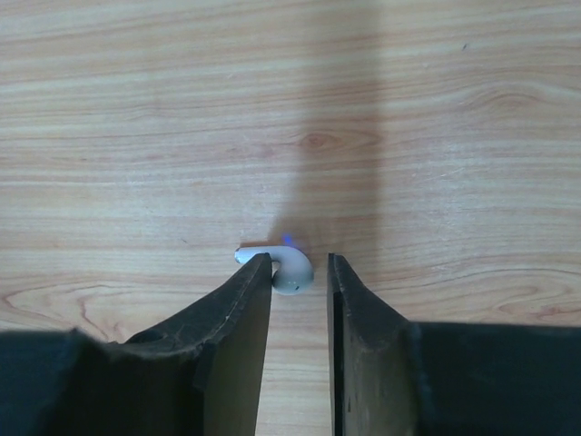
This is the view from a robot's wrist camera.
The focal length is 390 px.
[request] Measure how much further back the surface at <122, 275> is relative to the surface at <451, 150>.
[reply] 4.4 centimetres.
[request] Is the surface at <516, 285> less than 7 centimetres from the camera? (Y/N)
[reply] N.
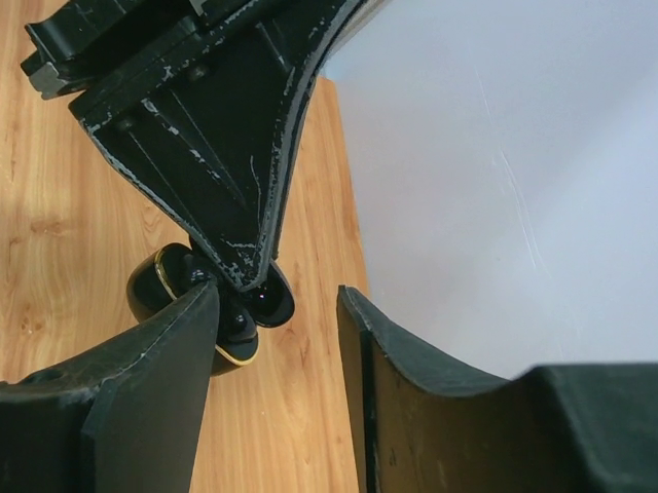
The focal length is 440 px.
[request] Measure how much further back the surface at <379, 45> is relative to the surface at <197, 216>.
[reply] 53.7 centimetres.
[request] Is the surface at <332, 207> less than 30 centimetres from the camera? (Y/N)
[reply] N.
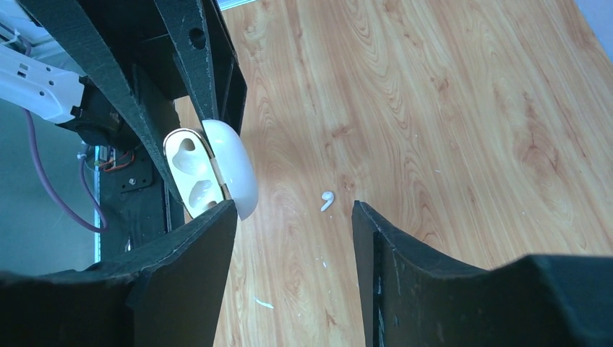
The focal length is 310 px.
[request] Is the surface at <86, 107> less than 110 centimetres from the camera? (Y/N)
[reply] Y.
